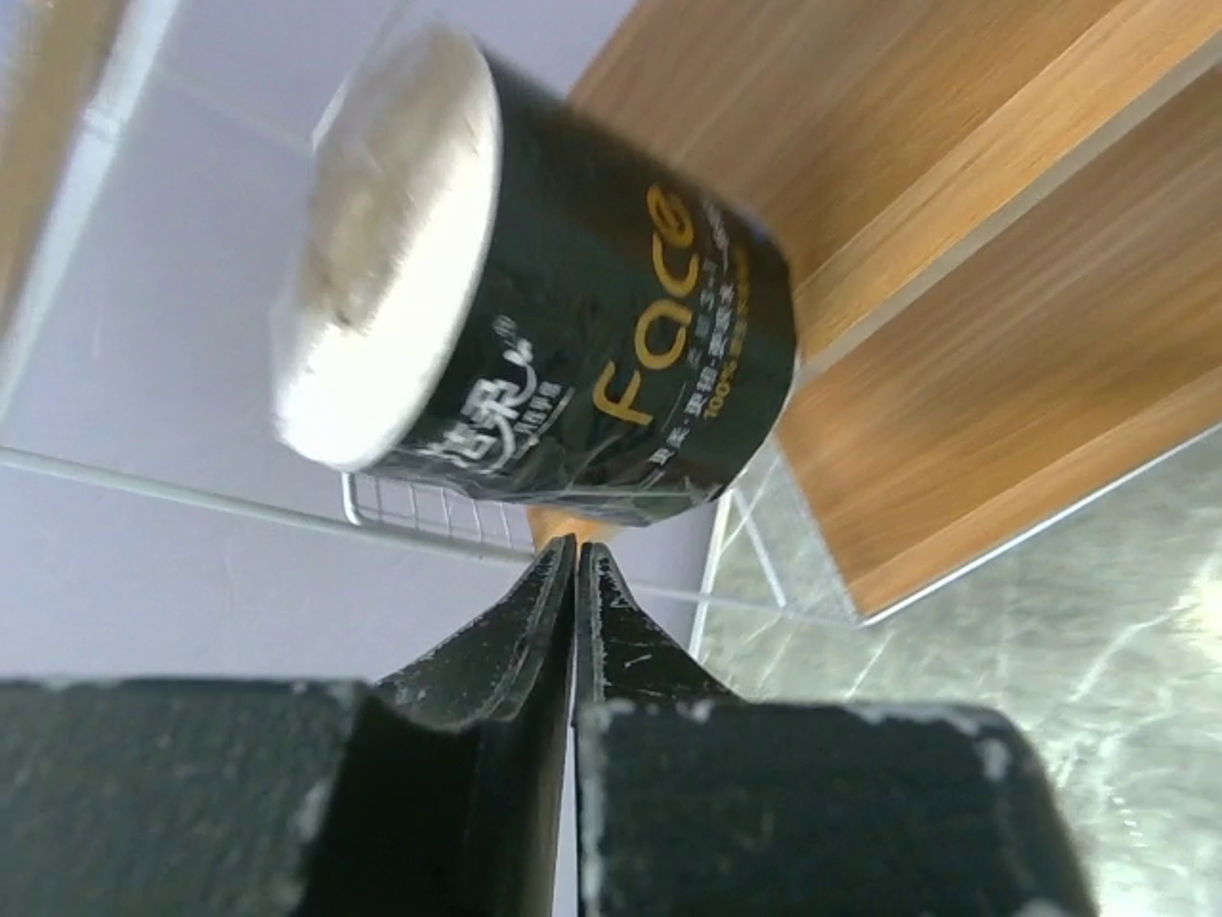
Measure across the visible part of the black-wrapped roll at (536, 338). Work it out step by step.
Physical span ≈ 9.0 cm
Opposite edges: (499, 502), (588, 116)
Span in the image = √((588 − 499)² + (502 − 116)²) = 396 px
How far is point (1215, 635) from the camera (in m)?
0.319
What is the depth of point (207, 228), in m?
0.318
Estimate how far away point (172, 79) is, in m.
0.305
